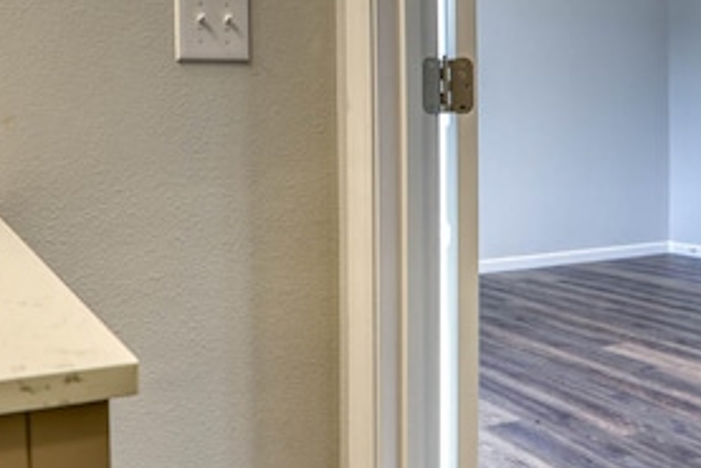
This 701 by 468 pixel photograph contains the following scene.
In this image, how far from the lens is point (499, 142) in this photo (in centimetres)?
491

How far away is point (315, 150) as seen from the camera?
4.06ft

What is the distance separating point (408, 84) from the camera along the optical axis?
3.81ft

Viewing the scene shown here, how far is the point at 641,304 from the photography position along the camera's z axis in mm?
4348

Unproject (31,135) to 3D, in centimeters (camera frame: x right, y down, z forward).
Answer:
(-47, -14, 101)

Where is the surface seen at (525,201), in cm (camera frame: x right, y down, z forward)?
(108, -25, 509)

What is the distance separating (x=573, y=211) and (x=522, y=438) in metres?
3.03

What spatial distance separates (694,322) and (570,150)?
157 centimetres

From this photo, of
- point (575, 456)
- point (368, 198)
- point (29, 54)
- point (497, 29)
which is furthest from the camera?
point (497, 29)

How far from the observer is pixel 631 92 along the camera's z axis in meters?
5.46

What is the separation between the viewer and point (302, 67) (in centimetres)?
120

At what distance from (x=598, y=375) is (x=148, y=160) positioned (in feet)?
8.28

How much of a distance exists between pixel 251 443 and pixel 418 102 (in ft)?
2.01

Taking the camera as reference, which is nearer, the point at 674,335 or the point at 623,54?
the point at 674,335

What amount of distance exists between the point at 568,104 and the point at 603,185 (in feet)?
2.11

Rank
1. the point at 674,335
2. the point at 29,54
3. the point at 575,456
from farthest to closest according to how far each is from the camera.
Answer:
the point at 674,335
the point at 575,456
the point at 29,54

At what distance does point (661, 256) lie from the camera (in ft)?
18.9

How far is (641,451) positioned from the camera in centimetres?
253

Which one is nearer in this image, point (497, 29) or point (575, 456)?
point (575, 456)

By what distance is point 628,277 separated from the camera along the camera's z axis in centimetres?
506

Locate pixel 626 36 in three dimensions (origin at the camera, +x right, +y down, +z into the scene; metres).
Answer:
(1.85, -1.39, 5.37)

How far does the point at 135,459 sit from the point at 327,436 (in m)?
0.33

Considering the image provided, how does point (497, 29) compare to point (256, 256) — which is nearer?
point (256, 256)
